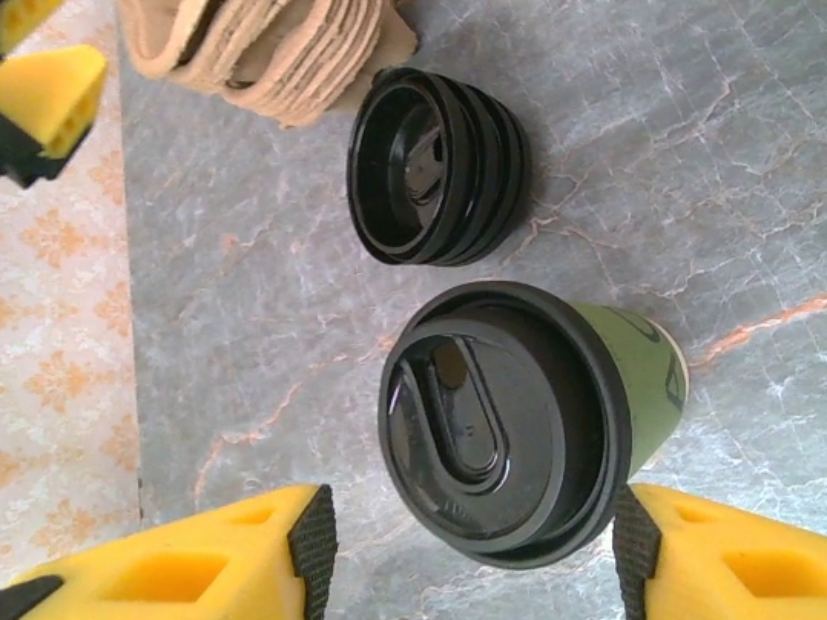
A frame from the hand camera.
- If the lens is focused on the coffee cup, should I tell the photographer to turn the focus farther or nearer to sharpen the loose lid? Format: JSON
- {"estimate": "farther"}
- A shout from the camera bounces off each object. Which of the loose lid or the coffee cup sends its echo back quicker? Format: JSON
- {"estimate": "the coffee cup"}
